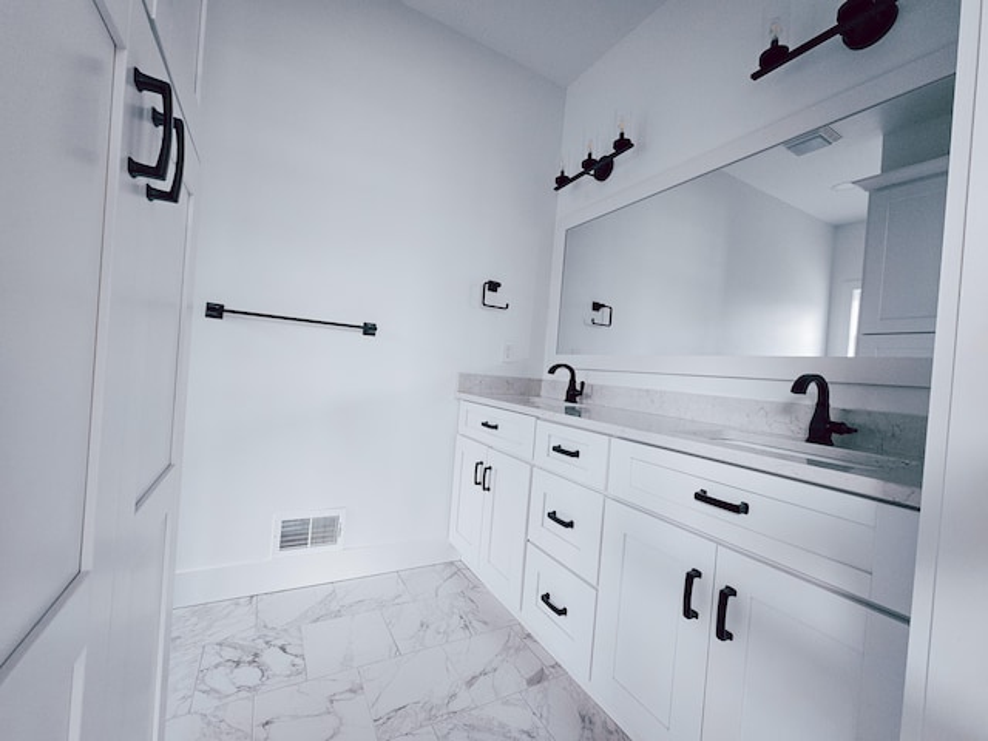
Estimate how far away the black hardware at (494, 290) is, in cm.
225.4
